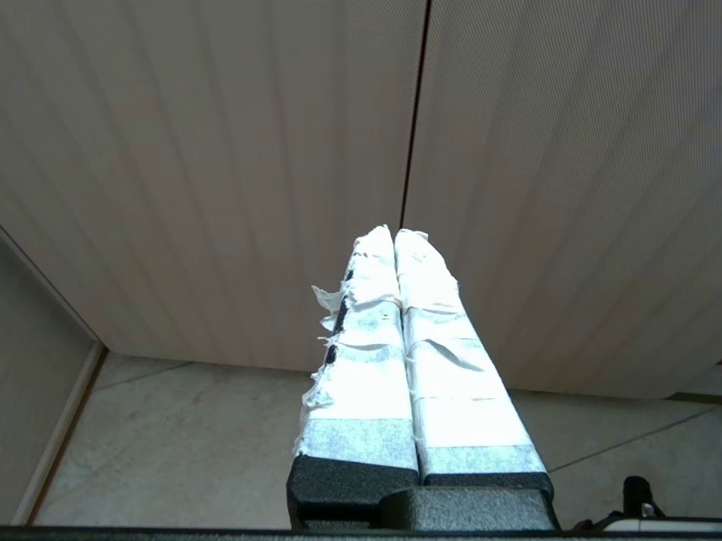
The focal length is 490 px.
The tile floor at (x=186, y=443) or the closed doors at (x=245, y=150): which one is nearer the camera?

closed doors

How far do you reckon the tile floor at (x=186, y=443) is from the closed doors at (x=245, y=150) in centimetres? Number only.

52.0

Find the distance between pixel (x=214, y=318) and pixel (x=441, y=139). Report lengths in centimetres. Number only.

40.3

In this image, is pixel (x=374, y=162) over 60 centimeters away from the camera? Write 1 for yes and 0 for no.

0

